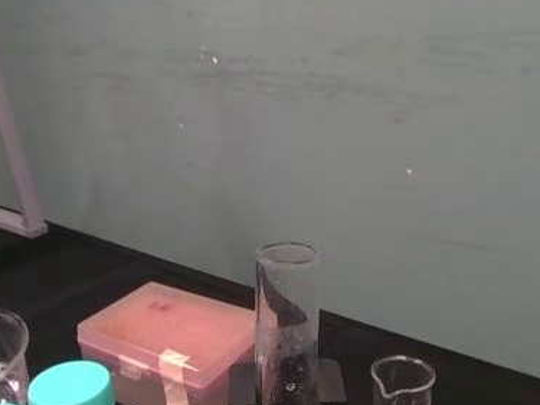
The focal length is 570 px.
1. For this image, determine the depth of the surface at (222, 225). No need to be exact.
Around 38 inches
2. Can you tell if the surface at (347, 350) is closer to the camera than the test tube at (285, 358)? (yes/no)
No
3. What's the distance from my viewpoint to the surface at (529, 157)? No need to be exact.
Around 26 inches
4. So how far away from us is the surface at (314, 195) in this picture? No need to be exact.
Around 33 inches
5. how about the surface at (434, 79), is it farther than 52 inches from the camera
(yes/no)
No
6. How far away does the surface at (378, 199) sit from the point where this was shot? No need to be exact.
Around 31 inches
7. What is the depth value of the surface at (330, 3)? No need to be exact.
Around 29 inches
